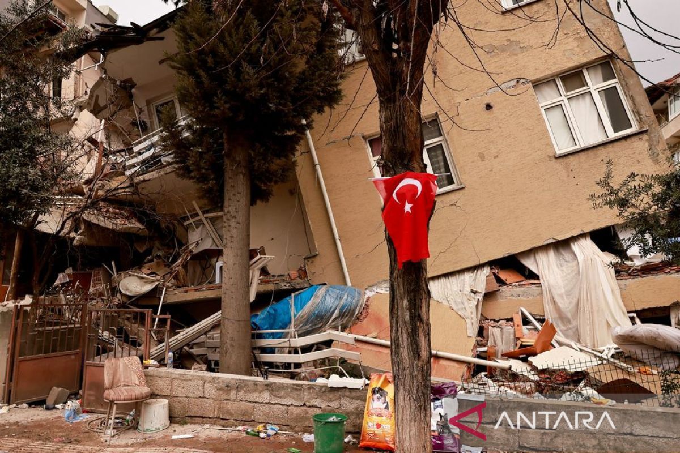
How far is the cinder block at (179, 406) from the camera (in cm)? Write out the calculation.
Edge pixels: (179, 397), (179, 418)
Real size ≈ 31.1 cm
Size in the image = 418 − 397 = 21 px
Focal length ≈ 420 px
Distance from the camera = focal length × real size ÷ size in the image = 420 × 31.1 ÷ 21 = 622.0 cm
